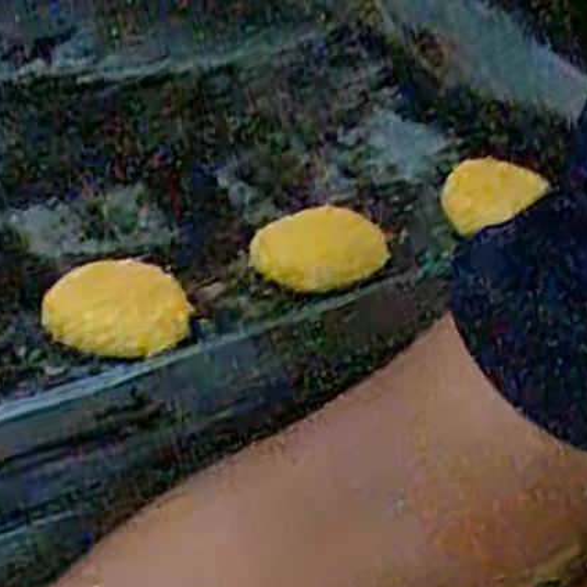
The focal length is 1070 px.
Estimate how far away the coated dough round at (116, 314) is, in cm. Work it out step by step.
Opposite edges: (40, 308), (193, 308)
Physical span ≈ 7.7 cm
Span in the image = 193 - 40 = 153 px
Distance = focal length × physical span / span in the image = 1070 × 7.7 / 153 = 53.8 cm
